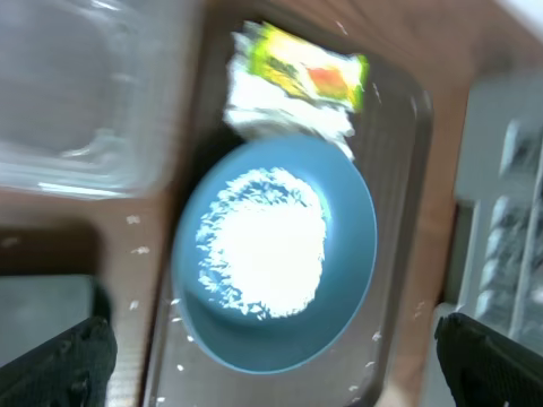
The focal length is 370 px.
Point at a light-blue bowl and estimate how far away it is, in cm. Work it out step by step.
Position in the image: (268, 345)
Edges: (274, 138), (274, 372)
Apparent size = 372 − 138 = 234 px
Physical size ≈ 20.6 cm
Depth = focal length × physical size ÷ apparent size = 370 × 20.6 ÷ 234 = 32.6 cm
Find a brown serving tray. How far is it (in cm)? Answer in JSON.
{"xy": [339, 379], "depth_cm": 42.6}
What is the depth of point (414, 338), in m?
0.50
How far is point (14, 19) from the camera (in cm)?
23.1
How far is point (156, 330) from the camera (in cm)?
30.4
